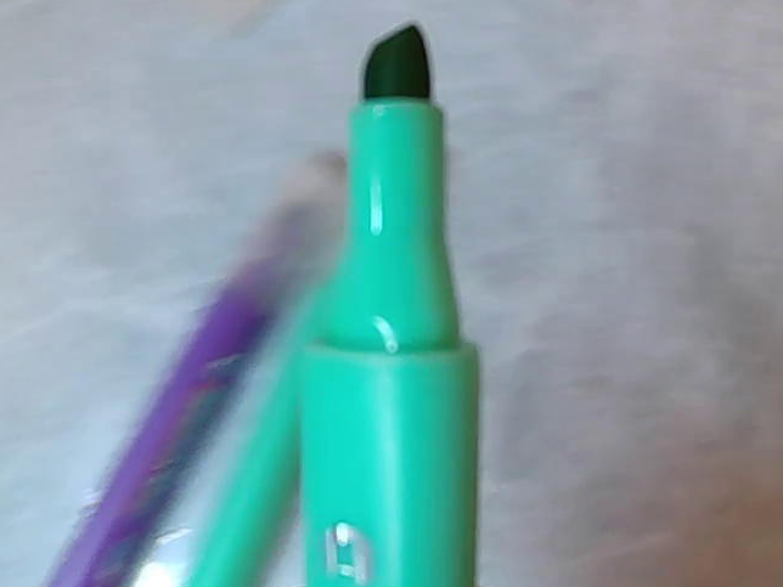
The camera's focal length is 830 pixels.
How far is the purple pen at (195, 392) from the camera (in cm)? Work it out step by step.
Physical size ~ 1.5 cm
Opposite edges: (169, 376), (223, 409)
Size in the image = sqrt((223 - 169)**2 + (409 - 376)**2) = 63 px
Depth = focal length * physical size / size in the image = 830 * 1.5 / 63 = 19.8 cm
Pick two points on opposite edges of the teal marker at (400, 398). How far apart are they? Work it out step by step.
Physical size ~ 1.4 cm
Opposite edges: (300, 398), (478, 398)
Size in the image = 478 - 300 = 178 px
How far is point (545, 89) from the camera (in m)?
0.200
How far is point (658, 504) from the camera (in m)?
0.160
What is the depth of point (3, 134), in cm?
23.5
